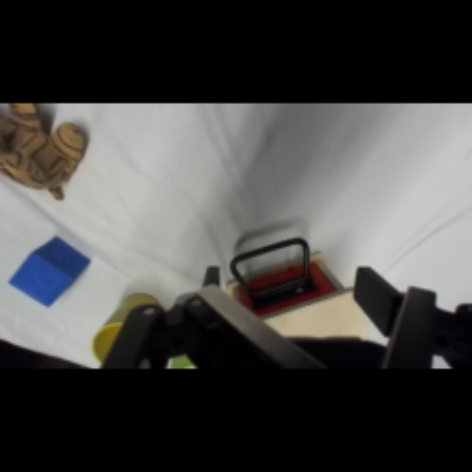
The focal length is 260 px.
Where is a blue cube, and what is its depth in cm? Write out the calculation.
Position in the image: (53, 268)
Edge pixels: (29, 256), (67, 285)
Apparent span = √((67 − 29)² + (285 − 256)²) = 48 px
Physical span ≈ 5.6 cm
Depth = focal length × physical span ÷ apparent span = 260 × 5.6 ÷ 48 = 30.3 cm
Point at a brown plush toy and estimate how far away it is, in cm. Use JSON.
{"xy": [17, 161], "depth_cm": 24.3}
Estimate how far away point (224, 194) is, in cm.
34.6
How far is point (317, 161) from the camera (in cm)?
33.9
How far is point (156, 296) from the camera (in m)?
0.40
